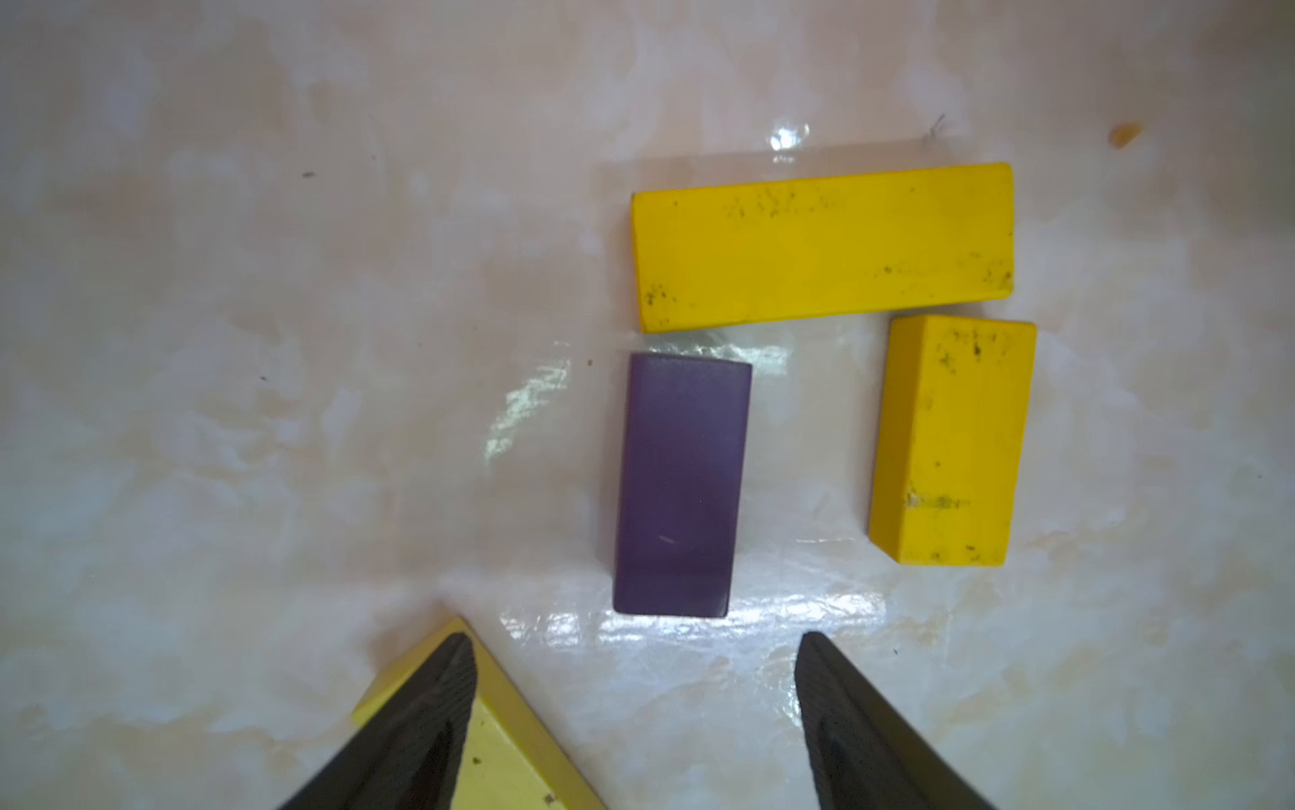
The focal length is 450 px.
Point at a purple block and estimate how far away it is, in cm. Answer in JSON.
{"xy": [676, 484], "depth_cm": 10.8}
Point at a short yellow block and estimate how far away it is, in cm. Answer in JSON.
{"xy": [952, 437], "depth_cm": 11.2}
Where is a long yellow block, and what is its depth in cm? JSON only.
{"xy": [824, 244], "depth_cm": 10.4}
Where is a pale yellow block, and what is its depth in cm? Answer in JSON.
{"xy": [504, 757], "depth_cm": 11.3}
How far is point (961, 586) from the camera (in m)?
0.13
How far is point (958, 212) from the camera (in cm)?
10.6
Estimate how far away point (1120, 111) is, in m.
0.12
